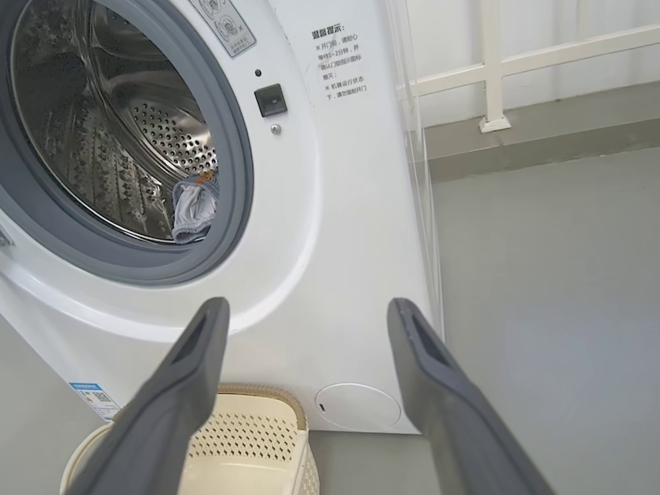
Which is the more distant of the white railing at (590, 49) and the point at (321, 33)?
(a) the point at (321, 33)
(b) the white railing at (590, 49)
b
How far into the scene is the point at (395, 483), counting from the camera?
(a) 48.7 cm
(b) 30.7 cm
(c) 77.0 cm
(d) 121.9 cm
a
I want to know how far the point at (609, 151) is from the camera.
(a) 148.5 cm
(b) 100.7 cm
b
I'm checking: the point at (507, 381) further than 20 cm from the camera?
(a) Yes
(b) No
a
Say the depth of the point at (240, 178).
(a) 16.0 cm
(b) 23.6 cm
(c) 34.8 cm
c
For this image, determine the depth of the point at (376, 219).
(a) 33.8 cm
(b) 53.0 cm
a
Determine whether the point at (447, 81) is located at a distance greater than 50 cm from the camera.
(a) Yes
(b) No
a
